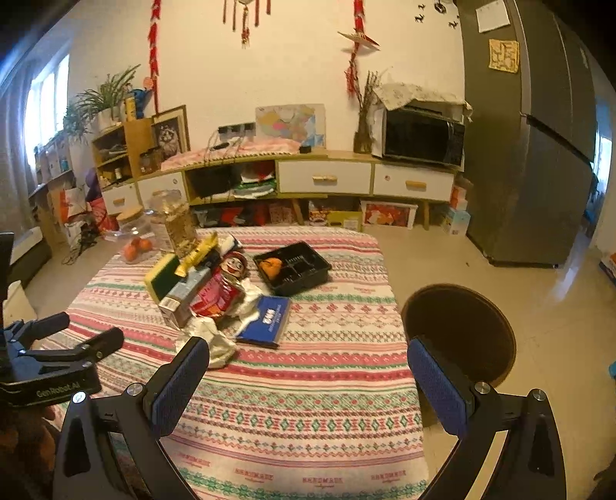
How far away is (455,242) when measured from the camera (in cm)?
118.4

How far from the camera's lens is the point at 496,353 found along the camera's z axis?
361 mm

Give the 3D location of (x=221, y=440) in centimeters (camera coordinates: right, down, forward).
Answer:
(-9.9, 19.1, 20.3)

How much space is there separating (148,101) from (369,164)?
152.0 centimetres

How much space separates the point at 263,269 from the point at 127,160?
1514mm

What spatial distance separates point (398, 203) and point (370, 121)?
49.1 cm

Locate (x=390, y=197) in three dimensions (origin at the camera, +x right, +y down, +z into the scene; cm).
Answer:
(44.6, -39.9, 120.4)

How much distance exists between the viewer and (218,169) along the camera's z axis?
121.9 cm

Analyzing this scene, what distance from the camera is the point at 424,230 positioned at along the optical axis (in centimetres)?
129.7

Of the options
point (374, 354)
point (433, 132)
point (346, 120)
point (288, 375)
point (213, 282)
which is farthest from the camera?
point (346, 120)

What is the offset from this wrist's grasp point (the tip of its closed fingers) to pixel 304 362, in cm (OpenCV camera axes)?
(-0.8, 8.5, 16.9)

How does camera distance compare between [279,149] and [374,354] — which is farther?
[279,149]

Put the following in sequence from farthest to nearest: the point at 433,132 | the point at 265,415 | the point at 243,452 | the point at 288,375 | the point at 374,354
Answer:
the point at 433,132 > the point at 374,354 > the point at 288,375 > the point at 265,415 > the point at 243,452

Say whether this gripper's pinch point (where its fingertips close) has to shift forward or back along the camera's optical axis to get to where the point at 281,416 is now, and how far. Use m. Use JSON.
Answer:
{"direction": "forward", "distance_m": 0.106}

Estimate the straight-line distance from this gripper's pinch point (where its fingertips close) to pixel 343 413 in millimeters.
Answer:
171

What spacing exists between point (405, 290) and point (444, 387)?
2.852ft

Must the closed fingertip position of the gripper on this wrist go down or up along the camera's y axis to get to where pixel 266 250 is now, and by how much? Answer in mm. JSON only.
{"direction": "up", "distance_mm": 82}

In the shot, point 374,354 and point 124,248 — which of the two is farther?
point 124,248

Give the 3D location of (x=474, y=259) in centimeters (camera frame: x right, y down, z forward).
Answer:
(88.2, -5.8, 104.6)

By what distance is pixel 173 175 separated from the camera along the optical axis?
110.5 centimetres

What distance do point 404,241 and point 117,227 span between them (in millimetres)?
1971

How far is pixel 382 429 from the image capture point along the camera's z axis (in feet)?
0.723

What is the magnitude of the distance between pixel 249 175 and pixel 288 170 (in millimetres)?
240

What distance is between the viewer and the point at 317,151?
1160 mm

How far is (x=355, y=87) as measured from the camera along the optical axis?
1013 mm

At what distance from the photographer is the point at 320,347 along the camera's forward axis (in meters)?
0.317

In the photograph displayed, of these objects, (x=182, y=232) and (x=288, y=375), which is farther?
(x=182, y=232)
